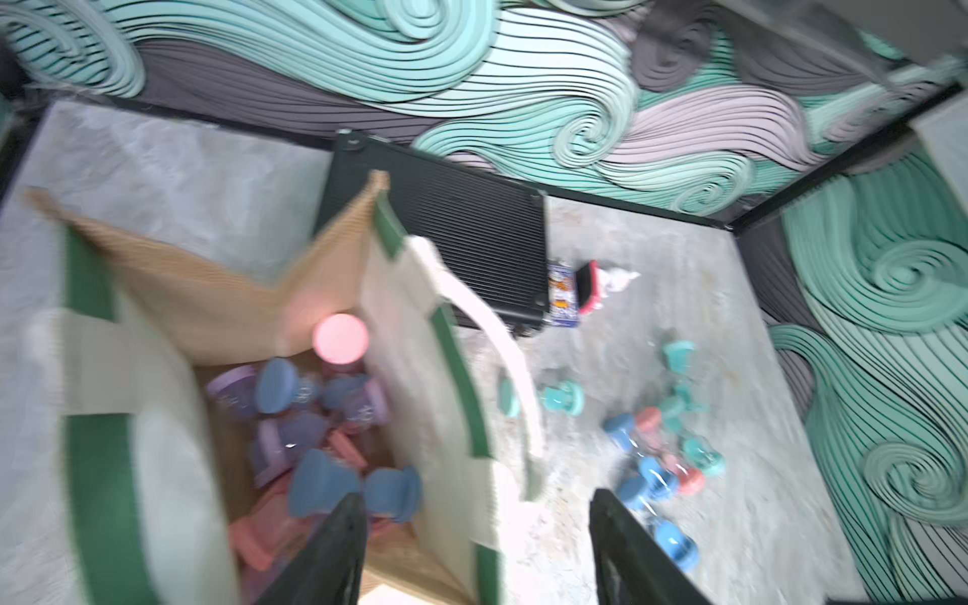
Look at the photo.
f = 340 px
Question: Check: the bag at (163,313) lies to the left of the end effector?
Answer: Yes

